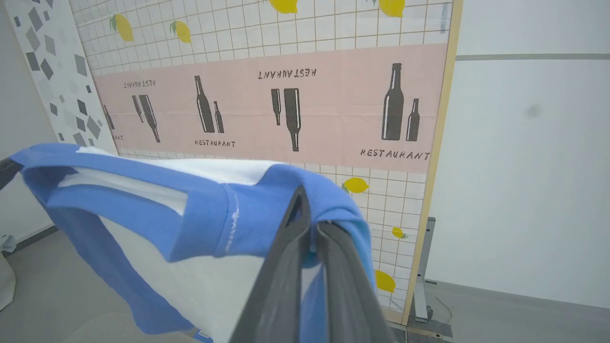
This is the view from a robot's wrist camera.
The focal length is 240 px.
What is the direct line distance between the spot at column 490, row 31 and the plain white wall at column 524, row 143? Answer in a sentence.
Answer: The spot at column 490, row 31 and the plain white wall at column 524, row 143 are 13.0 in apart.
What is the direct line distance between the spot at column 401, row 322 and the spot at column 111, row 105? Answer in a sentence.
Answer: The spot at column 401, row 322 and the spot at column 111, row 105 are 55.8 in apart.
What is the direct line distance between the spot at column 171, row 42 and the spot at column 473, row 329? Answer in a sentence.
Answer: The spot at column 171, row 42 and the spot at column 473, row 329 are 55.6 in apart.
